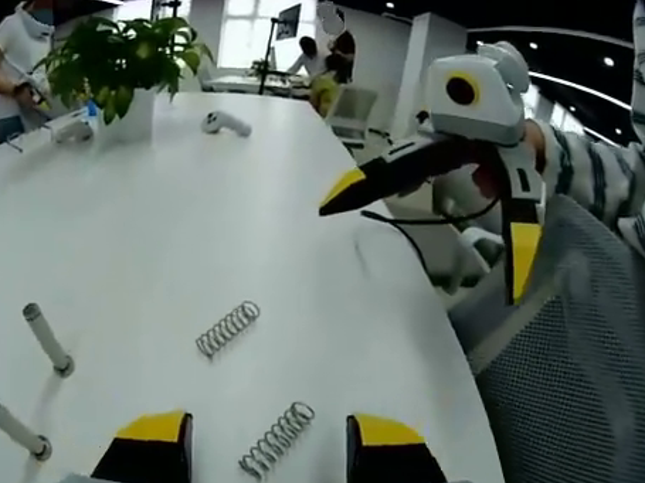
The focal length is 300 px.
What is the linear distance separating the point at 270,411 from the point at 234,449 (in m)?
0.033

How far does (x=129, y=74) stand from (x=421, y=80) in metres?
4.520

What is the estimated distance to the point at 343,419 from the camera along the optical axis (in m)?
0.162

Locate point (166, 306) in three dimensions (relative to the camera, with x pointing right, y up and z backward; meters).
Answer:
(-0.119, -0.048, -0.204)

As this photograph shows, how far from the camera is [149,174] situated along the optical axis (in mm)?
408

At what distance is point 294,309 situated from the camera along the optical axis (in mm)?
234

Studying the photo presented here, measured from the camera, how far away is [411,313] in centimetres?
26.3

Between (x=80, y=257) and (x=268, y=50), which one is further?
(x=268, y=50)

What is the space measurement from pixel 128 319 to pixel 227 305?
7.9cm

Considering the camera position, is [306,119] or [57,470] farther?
[306,119]

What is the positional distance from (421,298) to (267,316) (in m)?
0.157

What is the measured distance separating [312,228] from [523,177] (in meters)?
0.239

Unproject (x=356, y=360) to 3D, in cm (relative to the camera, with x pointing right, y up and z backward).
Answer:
(2.6, -8.5, -20.5)

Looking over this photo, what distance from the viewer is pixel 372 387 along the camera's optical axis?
0.614ft

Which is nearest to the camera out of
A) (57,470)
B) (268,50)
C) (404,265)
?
(57,470)

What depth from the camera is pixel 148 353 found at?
6.50 inches

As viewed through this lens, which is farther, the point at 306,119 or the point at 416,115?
the point at 416,115

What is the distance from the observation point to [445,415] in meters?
0.176

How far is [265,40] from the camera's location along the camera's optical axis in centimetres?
436.4

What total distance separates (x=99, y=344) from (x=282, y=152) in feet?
1.714

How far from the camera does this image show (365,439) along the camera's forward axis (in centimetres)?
8.6

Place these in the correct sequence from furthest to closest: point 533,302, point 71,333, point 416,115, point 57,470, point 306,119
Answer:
point 416,115 → point 306,119 → point 533,302 → point 71,333 → point 57,470

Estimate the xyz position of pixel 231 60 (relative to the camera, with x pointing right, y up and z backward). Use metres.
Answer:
(-1.442, 3.283, -4.465)
